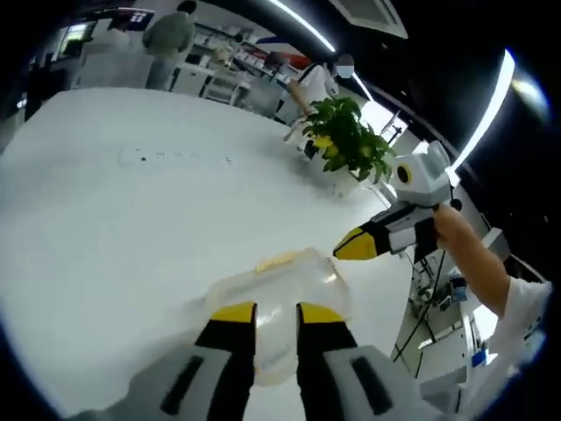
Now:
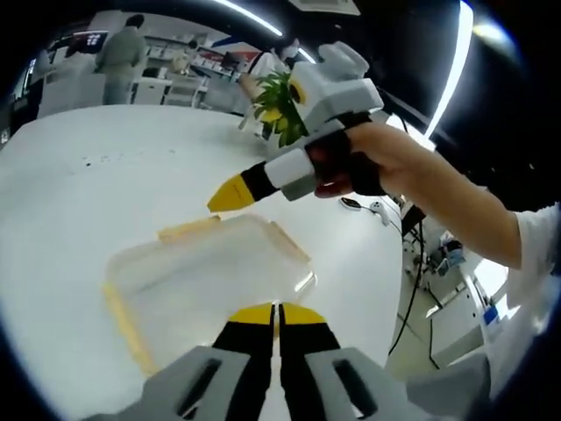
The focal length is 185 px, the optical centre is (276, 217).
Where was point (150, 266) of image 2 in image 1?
[219, 279]
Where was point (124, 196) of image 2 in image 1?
[188, 204]
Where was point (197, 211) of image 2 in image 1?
[257, 230]
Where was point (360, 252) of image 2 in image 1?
[378, 281]
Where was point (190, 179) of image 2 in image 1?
[247, 195]
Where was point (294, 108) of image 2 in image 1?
[344, 138]
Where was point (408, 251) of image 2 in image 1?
[415, 280]
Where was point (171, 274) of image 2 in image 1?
[238, 288]
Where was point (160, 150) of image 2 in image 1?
[216, 156]
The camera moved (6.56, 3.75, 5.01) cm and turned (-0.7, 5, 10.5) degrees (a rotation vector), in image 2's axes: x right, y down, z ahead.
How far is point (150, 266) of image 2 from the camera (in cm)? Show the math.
In image 1: (219, 279)
Lens distortion: too large to triangulate
Estimated depth ~ 16.9 cm
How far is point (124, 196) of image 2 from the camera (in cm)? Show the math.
In image 1: (188, 204)
Lens distortion: too large to triangulate
Estimated depth ~ 21.4 cm
